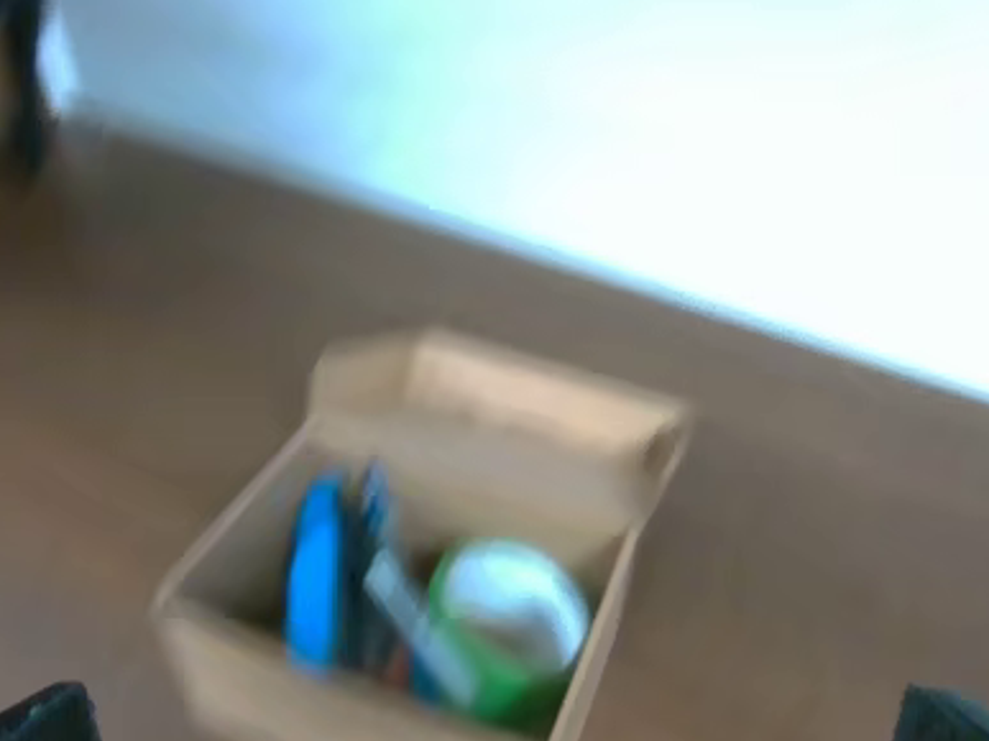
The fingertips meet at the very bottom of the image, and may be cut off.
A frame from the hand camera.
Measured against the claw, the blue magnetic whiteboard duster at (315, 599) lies left.
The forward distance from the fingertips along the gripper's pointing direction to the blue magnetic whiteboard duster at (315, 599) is 25.2 cm.
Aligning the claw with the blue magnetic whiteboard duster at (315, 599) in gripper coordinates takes 9.1 cm left and 17.0 cm down.
